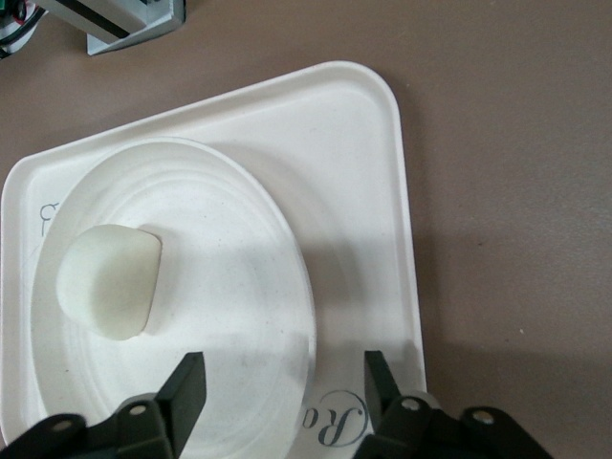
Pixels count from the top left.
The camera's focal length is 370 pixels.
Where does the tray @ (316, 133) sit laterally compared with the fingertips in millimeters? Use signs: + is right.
15
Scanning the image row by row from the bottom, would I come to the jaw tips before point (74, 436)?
no
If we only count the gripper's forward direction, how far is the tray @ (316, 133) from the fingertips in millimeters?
37
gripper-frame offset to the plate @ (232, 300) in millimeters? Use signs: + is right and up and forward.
[-30, 17, 42]
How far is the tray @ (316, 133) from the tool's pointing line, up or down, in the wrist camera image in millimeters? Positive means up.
106
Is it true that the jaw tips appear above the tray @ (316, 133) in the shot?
no
